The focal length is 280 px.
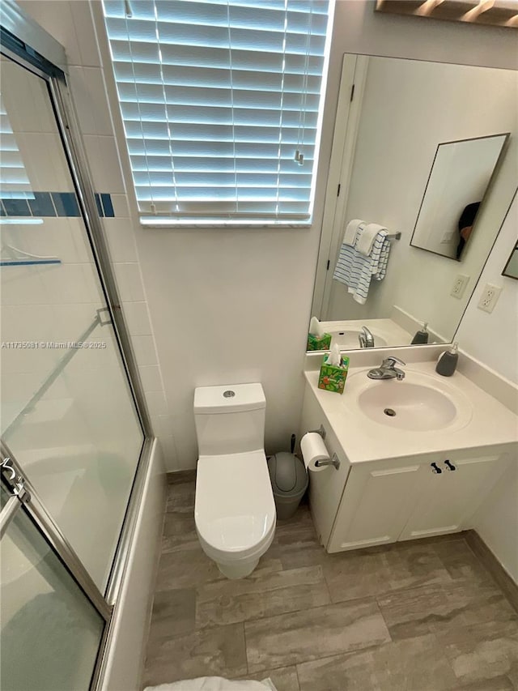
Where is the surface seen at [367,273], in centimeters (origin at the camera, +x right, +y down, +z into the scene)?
(48, -32, 126)

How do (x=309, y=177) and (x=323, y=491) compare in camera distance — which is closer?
(x=309, y=177)

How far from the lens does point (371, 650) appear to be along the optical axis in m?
1.12

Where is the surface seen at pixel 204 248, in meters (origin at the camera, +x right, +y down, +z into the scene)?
(-0.21, -0.38, 1.09)

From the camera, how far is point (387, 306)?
138 cm

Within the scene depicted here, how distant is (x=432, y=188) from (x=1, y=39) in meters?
1.45

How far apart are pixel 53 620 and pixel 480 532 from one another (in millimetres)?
1813

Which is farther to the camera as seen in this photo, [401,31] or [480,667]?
[480,667]

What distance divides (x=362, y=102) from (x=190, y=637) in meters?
2.11

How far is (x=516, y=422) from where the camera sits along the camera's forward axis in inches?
44.9

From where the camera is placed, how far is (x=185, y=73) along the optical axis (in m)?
0.84

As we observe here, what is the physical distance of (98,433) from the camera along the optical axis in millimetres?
1334

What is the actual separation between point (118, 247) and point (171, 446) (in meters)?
1.08

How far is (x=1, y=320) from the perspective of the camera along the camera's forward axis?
1099 millimetres

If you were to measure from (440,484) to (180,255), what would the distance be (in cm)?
138

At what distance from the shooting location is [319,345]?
141 centimetres

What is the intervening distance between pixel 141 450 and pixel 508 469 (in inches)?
67.0

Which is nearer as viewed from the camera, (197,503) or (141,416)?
(197,503)

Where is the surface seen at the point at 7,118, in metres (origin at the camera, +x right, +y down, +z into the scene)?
(-0.75, -0.68, 0.84)

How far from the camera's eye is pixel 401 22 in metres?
0.87

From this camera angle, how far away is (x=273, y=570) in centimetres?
133
